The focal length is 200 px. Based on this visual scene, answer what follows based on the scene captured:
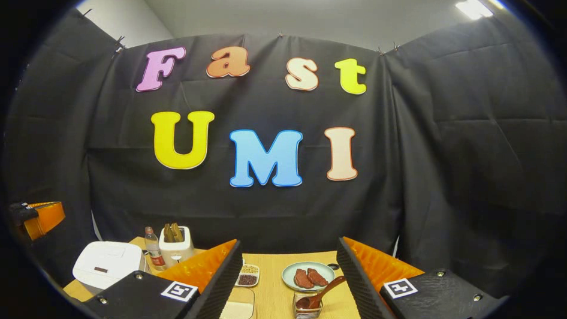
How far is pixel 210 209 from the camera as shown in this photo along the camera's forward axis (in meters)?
0.842

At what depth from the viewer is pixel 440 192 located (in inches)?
26.68

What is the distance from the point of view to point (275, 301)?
1.489 feet

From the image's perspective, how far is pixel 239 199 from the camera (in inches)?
34.34

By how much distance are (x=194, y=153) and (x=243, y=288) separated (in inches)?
26.60

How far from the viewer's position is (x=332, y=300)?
0.447 meters

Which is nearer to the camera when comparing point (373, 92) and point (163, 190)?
point (163, 190)

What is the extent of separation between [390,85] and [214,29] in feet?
6.785

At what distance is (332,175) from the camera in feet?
3.072

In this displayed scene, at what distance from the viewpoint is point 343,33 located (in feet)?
4.890

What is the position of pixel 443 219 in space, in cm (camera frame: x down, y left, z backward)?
(31.4, -74.3, -62.7)

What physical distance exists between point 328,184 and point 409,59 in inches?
40.95

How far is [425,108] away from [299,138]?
717mm

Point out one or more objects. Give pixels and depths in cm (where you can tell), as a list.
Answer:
- shallow beige box (238,310)
- bottle (151,247): 50.5 cm
- plate (287,272): 61.2 cm
- white toaster (176,245): 52.5 cm
- wire chopstick holder (308,307)

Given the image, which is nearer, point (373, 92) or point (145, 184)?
point (145, 184)

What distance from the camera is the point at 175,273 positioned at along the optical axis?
8.0 cm

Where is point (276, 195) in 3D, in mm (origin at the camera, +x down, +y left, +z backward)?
(192, 36, -903)
